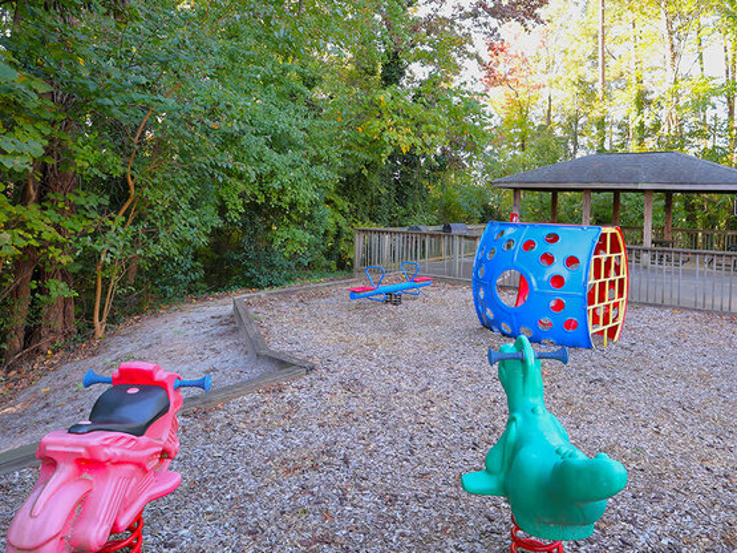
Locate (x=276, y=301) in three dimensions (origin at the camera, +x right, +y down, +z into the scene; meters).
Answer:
(-1.84, 0.49, 10.26)

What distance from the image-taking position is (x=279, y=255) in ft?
46.8

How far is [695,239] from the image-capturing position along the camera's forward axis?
63.5ft

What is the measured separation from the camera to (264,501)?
315 centimetres

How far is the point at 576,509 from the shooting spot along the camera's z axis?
1.99 meters

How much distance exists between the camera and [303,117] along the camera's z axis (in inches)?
559

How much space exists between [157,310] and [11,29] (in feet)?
21.1

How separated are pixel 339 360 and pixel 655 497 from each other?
361cm

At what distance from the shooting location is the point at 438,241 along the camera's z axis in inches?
509

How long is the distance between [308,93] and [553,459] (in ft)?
46.8

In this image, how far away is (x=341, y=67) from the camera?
824 inches

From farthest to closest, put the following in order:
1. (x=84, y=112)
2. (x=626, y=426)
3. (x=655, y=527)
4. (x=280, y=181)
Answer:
(x=280, y=181) → (x=84, y=112) → (x=626, y=426) → (x=655, y=527)

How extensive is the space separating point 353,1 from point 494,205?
586 inches

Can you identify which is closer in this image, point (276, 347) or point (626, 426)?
point (626, 426)

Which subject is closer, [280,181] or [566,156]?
[280,181]

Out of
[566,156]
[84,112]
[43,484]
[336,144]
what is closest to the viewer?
[43,484]

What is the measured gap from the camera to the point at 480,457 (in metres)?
3.68

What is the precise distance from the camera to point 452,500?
10.3ft

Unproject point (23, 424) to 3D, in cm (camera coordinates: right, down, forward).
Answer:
(-371, 159, 554)

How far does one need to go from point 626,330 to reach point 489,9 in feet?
45.2

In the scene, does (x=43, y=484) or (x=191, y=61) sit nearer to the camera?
(x=43, y=484)

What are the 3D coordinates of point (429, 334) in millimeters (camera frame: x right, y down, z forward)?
(902, 849, 7431)

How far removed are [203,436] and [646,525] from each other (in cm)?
314
